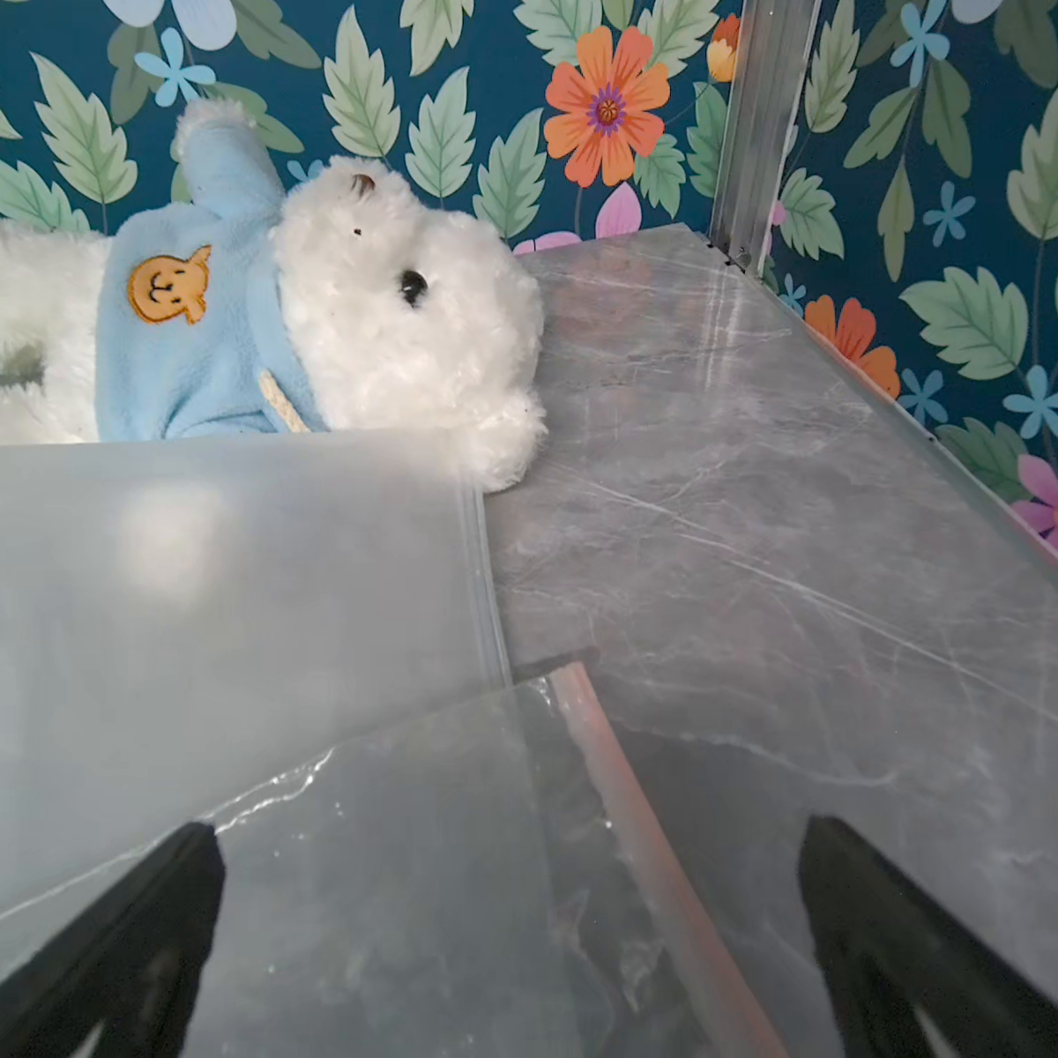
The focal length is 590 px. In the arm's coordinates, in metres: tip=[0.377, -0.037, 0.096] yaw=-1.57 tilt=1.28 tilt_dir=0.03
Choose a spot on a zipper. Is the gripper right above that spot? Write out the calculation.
Zipper: at (628, 806)
Going straight down, the gripper lands at: (531, 982)
Offset right in the image ≈ 0.030 m
Offset up in the image ≈ 0.039 m
Image right, in the arm's axes = (cos(yaw), sin(yaw)) = (cos(-1.57), sin(-1.57)) = (0.001, -1.000)
Image up, in the arm's axes = (-sin(yaw), cos(yaw)) = (1.000, 0.001)
Move = offset right · image right + offset up · image up = 0.030 · (0.001, -1.000) + 0.039 · (1.000, 0.001) = (0.039, -0.030) m
Target = tip + move = (0.377, -0.037) + (0.039, -0.030) = (0.416, -0.067) m
Length of the move = √(0.039² + (-0.030)²) = 0.049 m
Lined up (within 0.02 m)? 0.049 ≥ 0.02, so no
